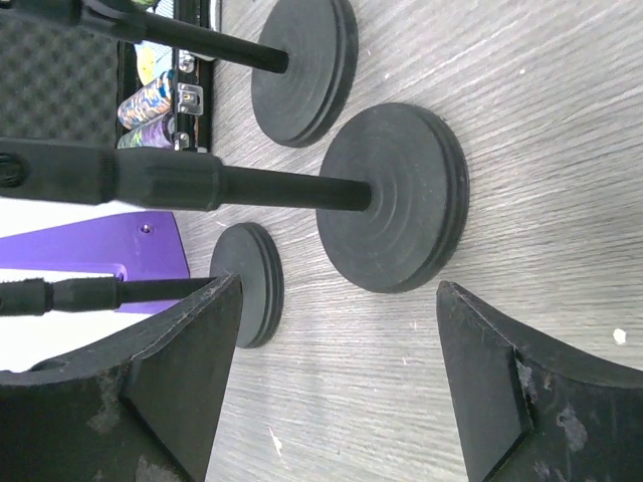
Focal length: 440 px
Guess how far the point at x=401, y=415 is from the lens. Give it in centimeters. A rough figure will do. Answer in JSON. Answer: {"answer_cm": 25}
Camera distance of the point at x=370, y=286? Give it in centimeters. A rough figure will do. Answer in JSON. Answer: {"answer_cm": 25}
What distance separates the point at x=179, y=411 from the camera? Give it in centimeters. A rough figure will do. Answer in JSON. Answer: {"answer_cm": 10}
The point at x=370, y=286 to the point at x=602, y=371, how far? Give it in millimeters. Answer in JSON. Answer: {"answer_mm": 177}
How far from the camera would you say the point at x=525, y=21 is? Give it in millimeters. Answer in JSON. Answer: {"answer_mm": 190}
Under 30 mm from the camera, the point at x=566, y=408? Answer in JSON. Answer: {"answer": false}
